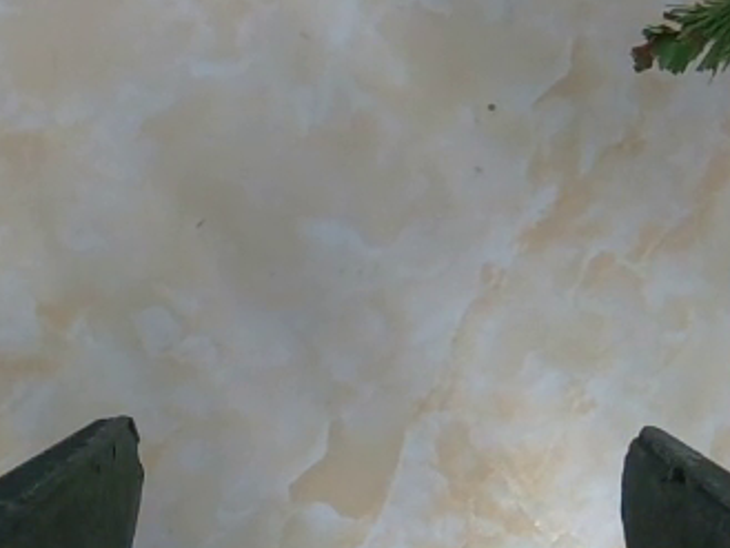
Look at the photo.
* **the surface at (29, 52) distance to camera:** 0.326 m
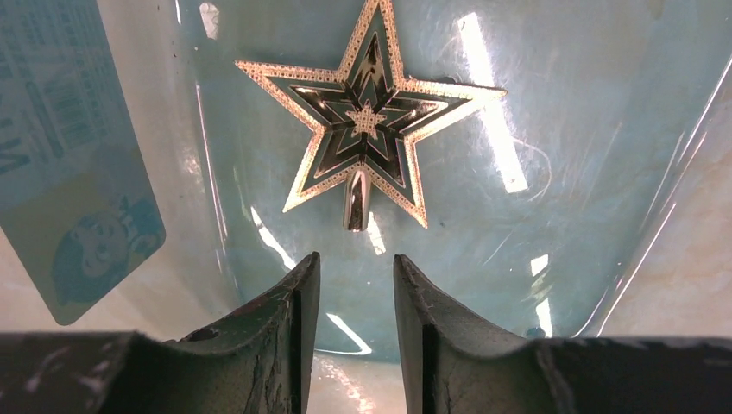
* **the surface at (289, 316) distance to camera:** 0.087 m
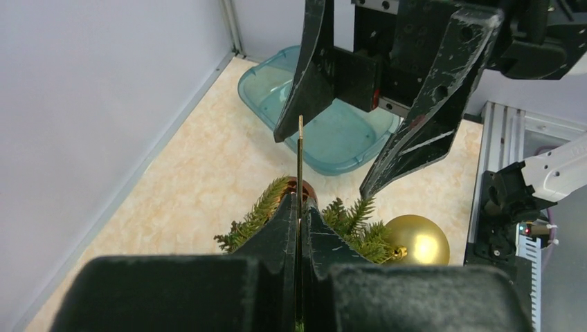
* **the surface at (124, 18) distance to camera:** 0.565 m
